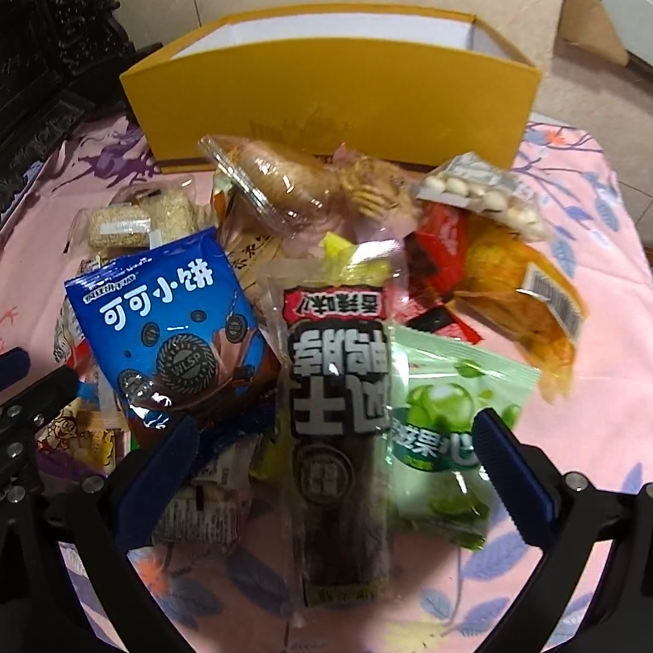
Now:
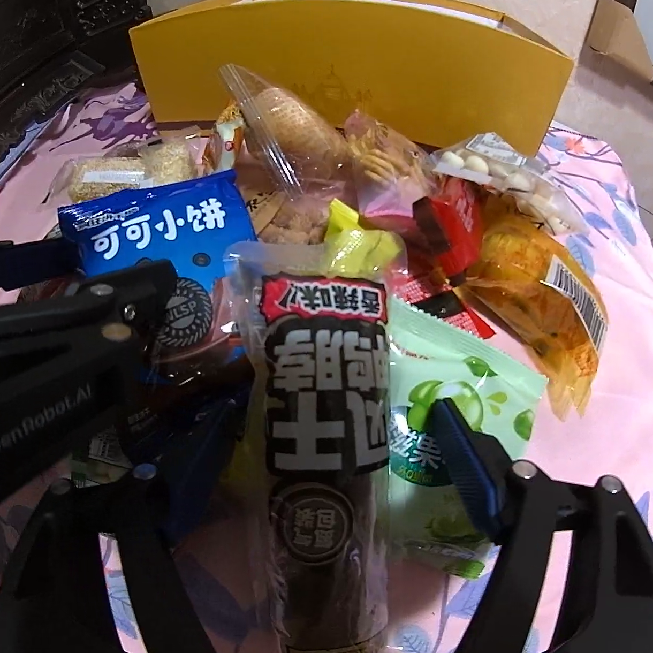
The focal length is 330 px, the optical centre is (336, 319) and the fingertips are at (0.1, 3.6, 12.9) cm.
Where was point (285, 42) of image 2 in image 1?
[270, 83]
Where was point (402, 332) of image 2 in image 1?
[399, 346]
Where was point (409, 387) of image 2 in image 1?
[406, 392]
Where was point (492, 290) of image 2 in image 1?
[478, 299]
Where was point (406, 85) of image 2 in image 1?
[387, 113]
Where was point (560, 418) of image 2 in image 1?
[549, 402]
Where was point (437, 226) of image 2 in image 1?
[424, 254]
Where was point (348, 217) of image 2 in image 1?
[343, 245]
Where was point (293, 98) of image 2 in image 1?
[279, 151]
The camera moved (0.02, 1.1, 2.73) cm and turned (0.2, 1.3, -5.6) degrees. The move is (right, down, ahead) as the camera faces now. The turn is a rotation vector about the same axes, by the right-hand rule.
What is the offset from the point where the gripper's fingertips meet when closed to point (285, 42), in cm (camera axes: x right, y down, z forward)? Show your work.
In image 1: (270, 83)
Lens distortion: too large to triangulate
Estimated depth ≈ 15.6 cm
Right of the camera ≈ -3.3 cm
Down from the camera ≈ -18.1 cm
From the fingertips = (right, down, depth) - fingertips = (-3.3, -18.1, 15.6) - (0.1, 3.6, 12.9) = (-3.4, -21.7, 2.7) cm
Would closing now pinch that exact spot? no
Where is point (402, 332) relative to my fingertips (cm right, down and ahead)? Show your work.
In image 1: (399, 346)
Lens distortion: small
Without the rotation = (399, 346) rotated by (-0.2, -1.3, 5.6) degrees = (388, 353)
Disparity in y = 353 - 332 = 21 px
Pixels from centre = 353 - 319 = 34 px
Depth = (focal length · move down - pixels from centre · move ahead) / disparity = (330 · 1.1 - 34 · 2.73) / 21 = (363 - 92.82) / 21 = 270.18 / 21 = 12.9 cm
Right of the camera = (x - centre x) · depth / focal length = (402 - 336) · 12.9 / 330 = 2.6 cm
Down from the camera = (y - centre y) · depth / focal length = (332 - 319) · 12.9 / 330 = 0.5 cm
From the fingertips = (right, down, depth) - fingertips = (2.6, 0.5, 12.9) - (0.1, 3.6, 12.9) = (2.5, -3.1, 0.0) cm
Would closing now pinch that exact spot? no
